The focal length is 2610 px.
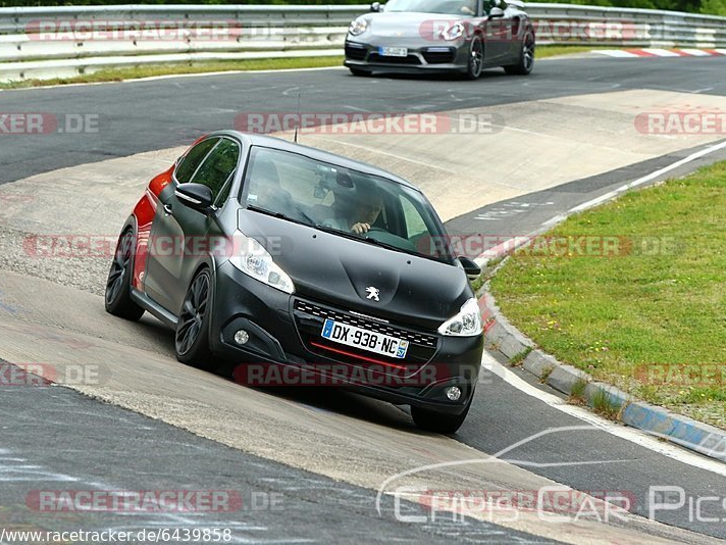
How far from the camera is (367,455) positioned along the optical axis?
43.0 ft

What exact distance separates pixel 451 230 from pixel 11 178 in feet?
17.0

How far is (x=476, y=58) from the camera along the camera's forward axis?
55061 millimetres

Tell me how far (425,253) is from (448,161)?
19897 mm

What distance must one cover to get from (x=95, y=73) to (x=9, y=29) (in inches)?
137

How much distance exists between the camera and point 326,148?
3703 centimetres

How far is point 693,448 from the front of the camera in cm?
1723

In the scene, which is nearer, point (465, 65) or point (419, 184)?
point (419, 184)

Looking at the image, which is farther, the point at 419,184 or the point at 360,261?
the point at 419,184

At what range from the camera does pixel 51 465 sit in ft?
34.7

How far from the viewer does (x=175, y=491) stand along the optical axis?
10352mm

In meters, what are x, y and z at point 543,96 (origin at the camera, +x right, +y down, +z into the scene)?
(3.47, -3.38, 50.18)

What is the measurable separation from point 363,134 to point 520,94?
11.5m

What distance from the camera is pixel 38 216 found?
2671 cm

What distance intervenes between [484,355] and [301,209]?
16.7 ft

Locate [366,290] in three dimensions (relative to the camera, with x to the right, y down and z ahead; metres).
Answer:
(0.02, 0.11, 15.92)

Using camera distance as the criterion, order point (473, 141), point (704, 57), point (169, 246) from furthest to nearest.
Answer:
1. point (704, 57)
2. point (473, 141)
3. point (169, 246)

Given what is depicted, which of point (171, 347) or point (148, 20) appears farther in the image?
point (148, 20)

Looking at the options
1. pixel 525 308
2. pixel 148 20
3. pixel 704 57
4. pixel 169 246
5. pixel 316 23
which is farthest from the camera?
pixel 704 57

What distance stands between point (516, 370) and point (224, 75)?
31652mm

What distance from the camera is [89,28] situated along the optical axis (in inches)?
1934

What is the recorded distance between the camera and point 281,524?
9.95 metres

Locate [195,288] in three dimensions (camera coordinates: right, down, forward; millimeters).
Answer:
(-1083, 102, 16876)
